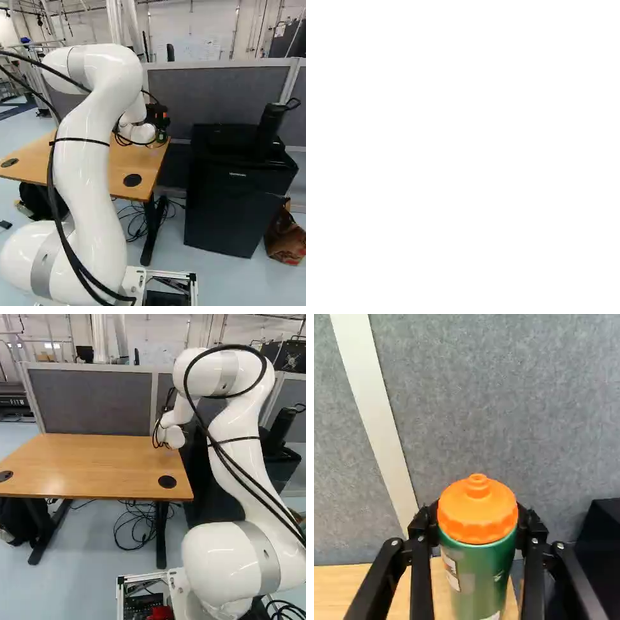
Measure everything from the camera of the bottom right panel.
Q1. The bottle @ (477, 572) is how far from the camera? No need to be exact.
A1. 11 centimetres

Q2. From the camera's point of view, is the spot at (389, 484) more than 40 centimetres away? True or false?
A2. false

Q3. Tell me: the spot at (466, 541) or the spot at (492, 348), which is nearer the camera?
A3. the spot at (466, 541)

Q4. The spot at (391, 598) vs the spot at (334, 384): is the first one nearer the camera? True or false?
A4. true

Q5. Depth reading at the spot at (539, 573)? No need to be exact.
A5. 9 centimetres

